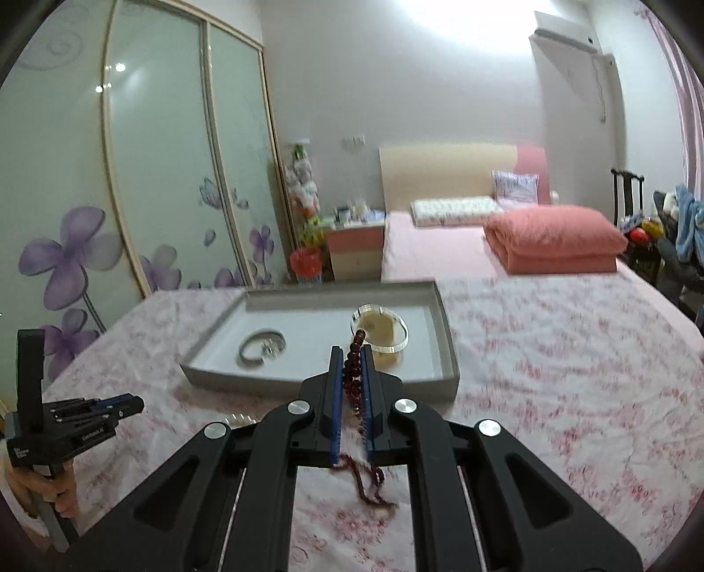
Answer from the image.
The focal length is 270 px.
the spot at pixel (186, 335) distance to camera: 0.41 m
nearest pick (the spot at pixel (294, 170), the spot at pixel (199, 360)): the spot at pixel (199, 360)
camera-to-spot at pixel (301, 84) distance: 1.84 m
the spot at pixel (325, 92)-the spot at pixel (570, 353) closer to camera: the spot at pixel (570, 353)
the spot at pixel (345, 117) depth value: 1.94 m
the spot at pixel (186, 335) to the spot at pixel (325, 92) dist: 2.24 m
